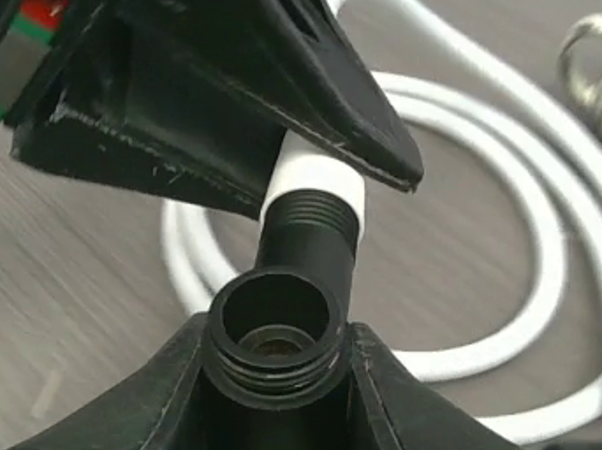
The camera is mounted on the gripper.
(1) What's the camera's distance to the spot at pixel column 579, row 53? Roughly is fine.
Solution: 0.47 metres
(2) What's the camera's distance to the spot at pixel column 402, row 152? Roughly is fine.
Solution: 0.16 metres
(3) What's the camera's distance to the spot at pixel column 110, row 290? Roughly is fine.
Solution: 0.33 metres
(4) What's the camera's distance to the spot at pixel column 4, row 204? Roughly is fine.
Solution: 0.36 metres
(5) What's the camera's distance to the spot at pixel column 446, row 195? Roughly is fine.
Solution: 0.40 metres
